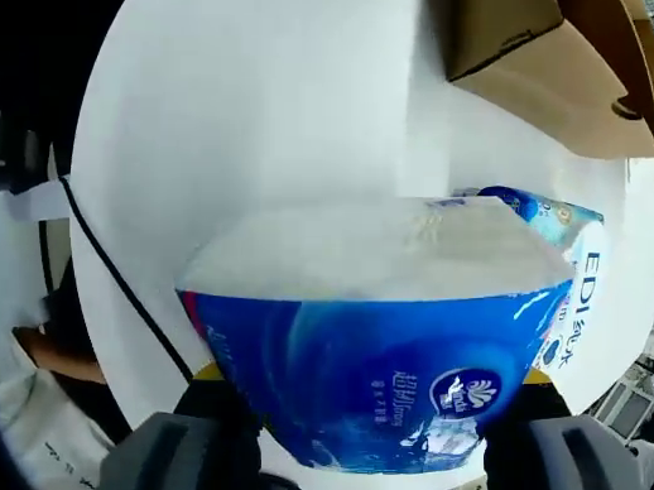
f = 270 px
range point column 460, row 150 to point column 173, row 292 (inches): 7.6
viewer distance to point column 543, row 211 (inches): 3.7
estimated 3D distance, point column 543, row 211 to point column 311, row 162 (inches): 4.7
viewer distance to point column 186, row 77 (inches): 4.6
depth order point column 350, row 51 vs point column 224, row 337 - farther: point column 350, row 51
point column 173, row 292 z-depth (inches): 5.5
